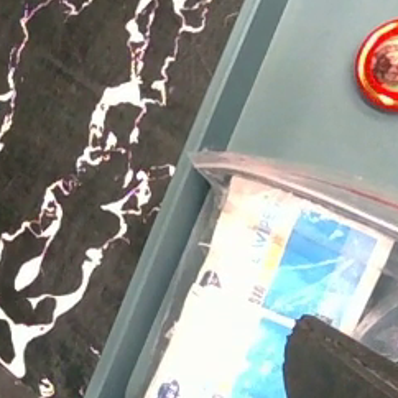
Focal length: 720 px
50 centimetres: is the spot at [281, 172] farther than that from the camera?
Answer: no
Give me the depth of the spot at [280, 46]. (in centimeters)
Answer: Roughly 22.8 centimetres.
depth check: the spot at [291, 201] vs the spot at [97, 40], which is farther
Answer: The spot at [97, 40] is deeper.
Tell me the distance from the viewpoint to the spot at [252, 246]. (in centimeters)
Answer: Estimated at 21.8 centimetres.
